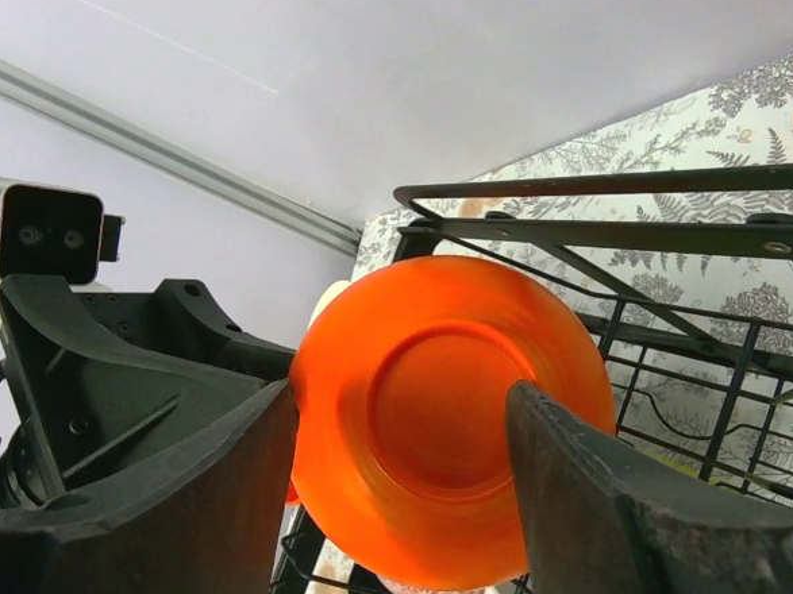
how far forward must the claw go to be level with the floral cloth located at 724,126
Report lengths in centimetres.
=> That'd be 31.1 centimetres.
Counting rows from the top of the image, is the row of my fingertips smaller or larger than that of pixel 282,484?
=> The row number is smaller for the fingertips.
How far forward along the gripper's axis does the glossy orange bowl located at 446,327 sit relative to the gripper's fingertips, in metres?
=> That'd be 0.023 metres.
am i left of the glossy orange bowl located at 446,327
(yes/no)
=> yes
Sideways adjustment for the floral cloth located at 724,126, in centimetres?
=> From here, 24.3 centimetres to the right.
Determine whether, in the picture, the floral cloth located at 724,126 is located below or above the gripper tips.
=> In the picture, the floral cloth located at 724,126 is above the gripper tips.
